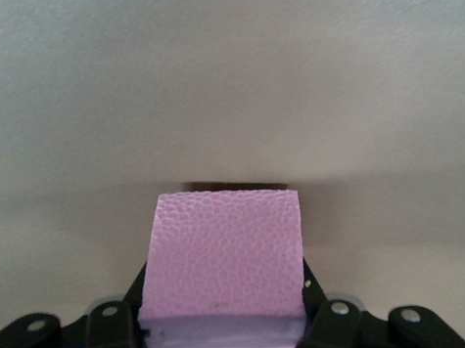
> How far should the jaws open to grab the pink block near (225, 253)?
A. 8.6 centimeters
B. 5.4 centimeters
B. 5.4 centimeters
